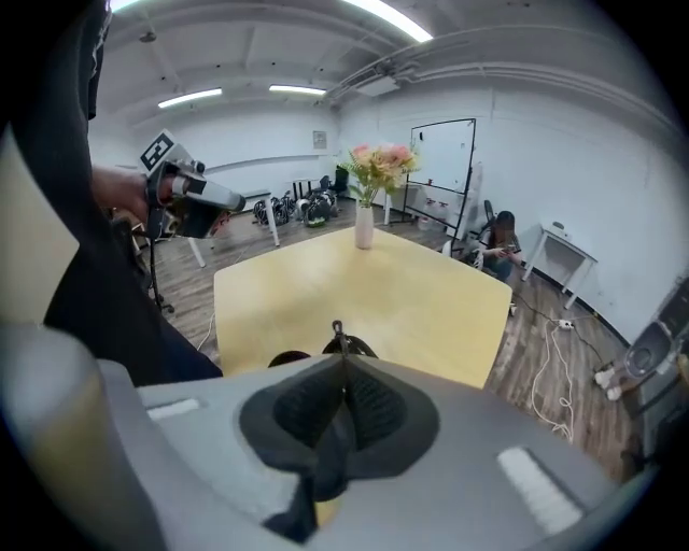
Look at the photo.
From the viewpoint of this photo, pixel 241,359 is 0.22 metres away.
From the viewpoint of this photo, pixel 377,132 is 3.25 metres away.
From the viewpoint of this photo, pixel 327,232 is 2.73 metres away.
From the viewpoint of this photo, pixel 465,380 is 0.18 metres away.
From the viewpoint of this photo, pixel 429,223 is 2.82 metres away.
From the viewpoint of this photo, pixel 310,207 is 2.85 metres away.
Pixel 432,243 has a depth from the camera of 2.36 metres.
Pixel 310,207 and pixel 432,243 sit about 2.22 metres from each other.
